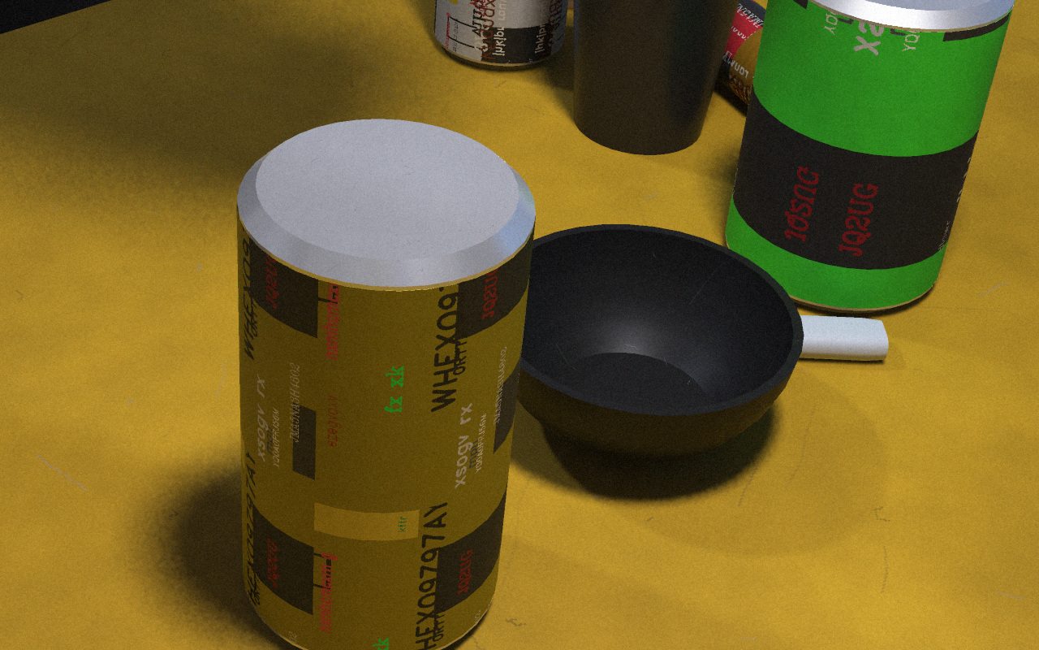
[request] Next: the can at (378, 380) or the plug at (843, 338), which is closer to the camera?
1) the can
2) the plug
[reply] 1) the can
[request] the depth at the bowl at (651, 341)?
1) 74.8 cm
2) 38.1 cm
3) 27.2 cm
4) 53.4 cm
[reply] 4) 53.4 cm
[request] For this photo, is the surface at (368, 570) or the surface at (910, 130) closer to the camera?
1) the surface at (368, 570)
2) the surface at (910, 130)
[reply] 1) the surface at (368, 570)
